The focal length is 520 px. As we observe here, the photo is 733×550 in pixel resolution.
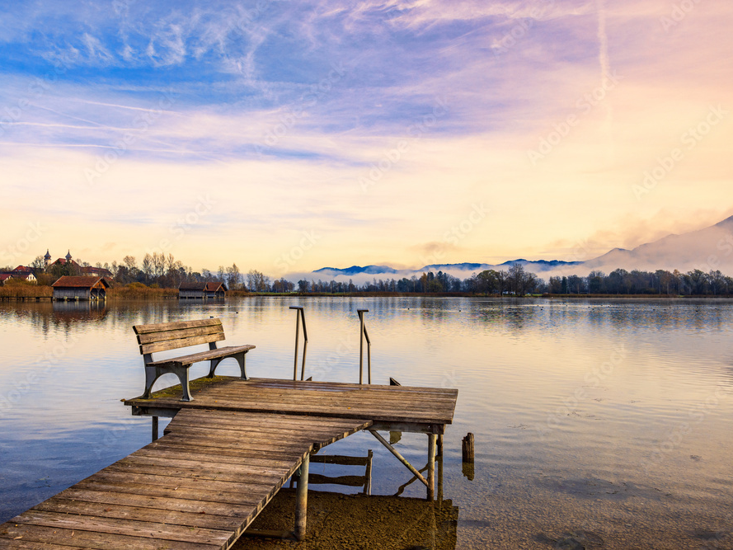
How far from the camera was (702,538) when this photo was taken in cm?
649

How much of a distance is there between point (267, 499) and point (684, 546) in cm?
503

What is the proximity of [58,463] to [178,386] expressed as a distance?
231cm

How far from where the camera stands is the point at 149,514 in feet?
15.1

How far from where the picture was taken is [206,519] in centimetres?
455

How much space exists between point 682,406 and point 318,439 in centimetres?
1163

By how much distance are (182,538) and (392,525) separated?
3.33 metres

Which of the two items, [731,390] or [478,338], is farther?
[478,338]

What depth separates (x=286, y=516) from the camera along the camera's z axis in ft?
22.8

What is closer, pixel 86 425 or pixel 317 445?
pixel 317 445

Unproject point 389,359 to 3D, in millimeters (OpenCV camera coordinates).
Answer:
(968, 3619, 22013)

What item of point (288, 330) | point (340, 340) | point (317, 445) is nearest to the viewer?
point (317, 445)

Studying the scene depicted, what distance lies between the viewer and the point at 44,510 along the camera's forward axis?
4.59 meters

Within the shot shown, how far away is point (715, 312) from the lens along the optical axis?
60.6 meters

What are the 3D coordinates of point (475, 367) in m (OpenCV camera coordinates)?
(4.21, 3.60, 20.25)

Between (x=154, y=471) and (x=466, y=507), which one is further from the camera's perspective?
(x=466, y=507)

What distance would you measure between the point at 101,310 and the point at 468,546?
2399 inches

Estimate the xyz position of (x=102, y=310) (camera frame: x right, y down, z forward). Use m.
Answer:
(-30.28, 4.11, 58.36)

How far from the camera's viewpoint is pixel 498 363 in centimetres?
2123

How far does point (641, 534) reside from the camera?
6.59m

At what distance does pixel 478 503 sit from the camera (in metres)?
7.53

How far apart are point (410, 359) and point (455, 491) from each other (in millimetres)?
14433

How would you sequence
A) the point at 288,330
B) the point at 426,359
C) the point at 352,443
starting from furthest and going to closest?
the point at 288,330, the point at 426,359, the point at 352,443
